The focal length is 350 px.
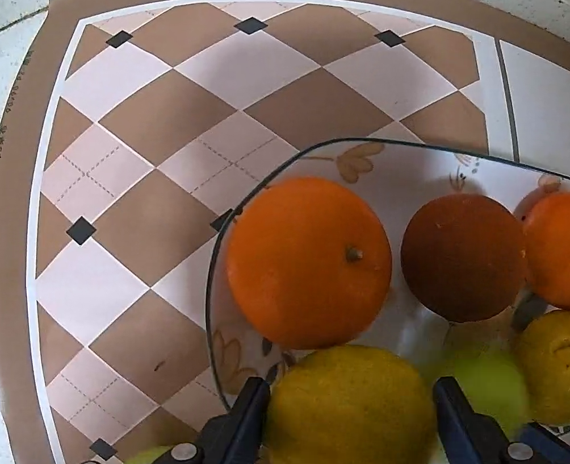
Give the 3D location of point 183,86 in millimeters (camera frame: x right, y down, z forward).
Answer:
(-59, -82, 179)

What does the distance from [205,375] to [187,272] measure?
0.052 m

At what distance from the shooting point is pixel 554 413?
110 mm

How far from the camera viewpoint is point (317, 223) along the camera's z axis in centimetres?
10.9

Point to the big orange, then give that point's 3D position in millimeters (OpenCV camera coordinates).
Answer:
(309, 259), at (7, 8, 106)

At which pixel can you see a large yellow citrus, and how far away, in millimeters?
[351, 427], 84 millimeters

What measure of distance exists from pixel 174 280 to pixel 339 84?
135 millimetres

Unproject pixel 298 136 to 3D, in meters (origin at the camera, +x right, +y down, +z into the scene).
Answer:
(0.006, -0.050, 0.178)

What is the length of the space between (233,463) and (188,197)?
0.129 meters

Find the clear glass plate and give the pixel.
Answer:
[255, 188]

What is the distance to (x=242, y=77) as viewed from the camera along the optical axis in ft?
0.592

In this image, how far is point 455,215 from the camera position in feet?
0.391

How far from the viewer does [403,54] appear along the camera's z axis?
0.615 ft

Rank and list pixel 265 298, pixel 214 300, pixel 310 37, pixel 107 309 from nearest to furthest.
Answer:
pixel 265 298 < pixel 214 300 < pixel 107 309 < pixel 310 37

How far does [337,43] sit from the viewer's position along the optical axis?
0.186m

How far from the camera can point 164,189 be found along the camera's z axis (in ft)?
0.563

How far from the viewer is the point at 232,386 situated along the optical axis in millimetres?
135

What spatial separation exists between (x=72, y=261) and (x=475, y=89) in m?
0.258

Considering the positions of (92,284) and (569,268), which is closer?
(569,268)

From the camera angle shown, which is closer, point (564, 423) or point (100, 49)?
point (564, 423)
